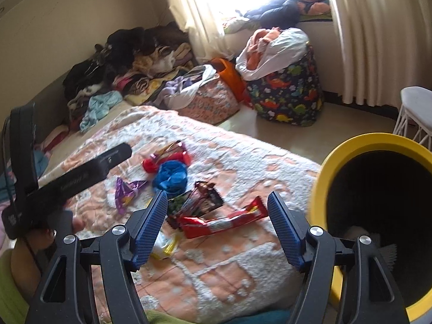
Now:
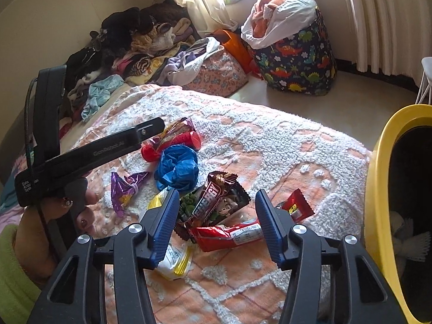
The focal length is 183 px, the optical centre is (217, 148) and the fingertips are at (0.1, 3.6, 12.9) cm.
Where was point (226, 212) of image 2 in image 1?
[205, 209]
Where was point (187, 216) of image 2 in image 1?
[177, 211]
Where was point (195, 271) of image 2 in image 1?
[179, 252]
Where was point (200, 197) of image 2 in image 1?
[187, 198]
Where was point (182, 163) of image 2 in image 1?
[175, 174]
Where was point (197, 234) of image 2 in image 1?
[183, 223]
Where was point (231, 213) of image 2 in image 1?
[209, 211]
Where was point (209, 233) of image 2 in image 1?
[192, 221]
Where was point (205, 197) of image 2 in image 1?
[191, 198]
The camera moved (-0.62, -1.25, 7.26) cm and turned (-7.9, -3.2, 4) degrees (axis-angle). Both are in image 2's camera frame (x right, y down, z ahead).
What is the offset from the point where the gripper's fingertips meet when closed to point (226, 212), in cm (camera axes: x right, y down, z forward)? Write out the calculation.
Same point in image 1: (205, 209)
Lens distortion: small
Corrected for the turn = (205, 209) rotated by (7.9, 3.2, -4) degrees = (219, 182)
Parallax in y = 182 − 212 = -30 px
Pixels from centre = 182 − 148 = 34 px
Depth = (focal length × move down − pixels from centre × move ahead) ÷ parallax = (183 × (-1.25) − 34 × 7.26) ÷ (-30) = (-228.75 − 246.84) ÷ (-30) = -475.59 ÷ (-30) = 15.9 cm
Right of the camera ≈ 0.8 cm
Down from the camera ≈ 5.8 cm
From the fingertips = (right, down, depth) − fingertips = (0.8, 5.8, 15.9) − (0.1, 3.6, 12.9) = (0.7, 2.2, 3.0) cm
Between the fingers? no
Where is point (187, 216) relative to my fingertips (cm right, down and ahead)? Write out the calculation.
Same point in image 1: (177, 211)
Lens distortion: small
Corrected for the turn = (177, 211) rotated by (7.9, 3.2, -4) degrees = (192, 186)
Parallax in y = 186 − 216 = -30 px
Pixels from centre = 186 − 148 = 38 px
Depth = (focal length × move down − pixels from centre × move ahead) ÷ parallax = (183 × (-1.25) − 38 × 7.26) ÷ (-30) = (-228.75 − 275.88) ÷ (-30) = -504.63 ÷ (-30) = 16.8 cm
Right of the camera ≈ -2.9 cm
Down from the camera ≈ 6.7 cm
From the fingertips = (right, down, depth) − fingertips = (-2.9, 6.7, 16.8) − (0.1, 3.6, 12.9) = (-3.0, 3.1, 3.9) cm
Between the fingers? no
